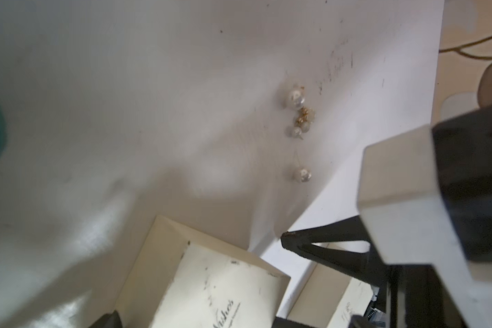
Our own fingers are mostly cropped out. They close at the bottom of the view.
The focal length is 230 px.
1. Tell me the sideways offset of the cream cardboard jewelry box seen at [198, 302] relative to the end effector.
left 0.014 meters
